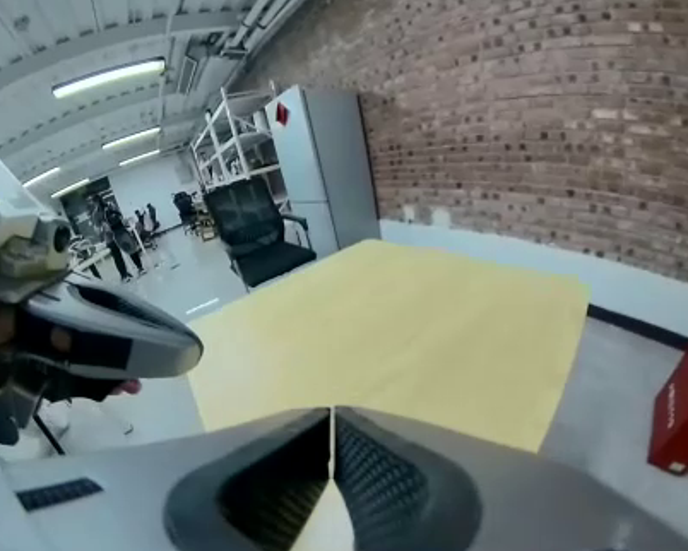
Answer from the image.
Do you think the surface at (415,183) or the surface at (483,84) is closer to the camera?
the surface at (483,84)
Do you think the surface at (207,262) or the surface at (368,226) is closer to the camera?
the surface at (368,226)
Do you think the surface at (372,305) or the surface at (389,226) is closer to the camera?
the surface at (372,305)
I'd like to know the distance between the surface at (207,262) and the surface at (483,84).
about 3.60 meters
What's the z-distance of the surface at (312,72) from the camera?
about 2.02 meters
Quick check: how far is the surface at (415,183) from the surface at (312,72)?
about 1.46 meters
